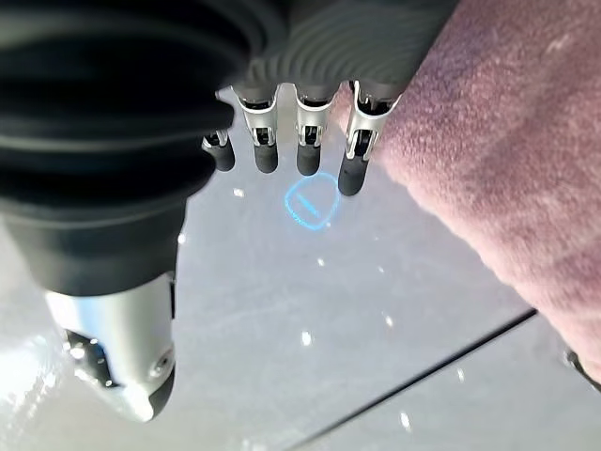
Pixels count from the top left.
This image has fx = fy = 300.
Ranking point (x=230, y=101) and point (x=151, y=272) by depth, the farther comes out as point (x=230, y=101).
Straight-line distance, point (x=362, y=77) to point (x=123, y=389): 12.8 cm.
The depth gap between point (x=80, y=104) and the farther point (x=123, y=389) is 5.5 cm.
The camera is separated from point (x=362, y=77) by 9.0 cm.
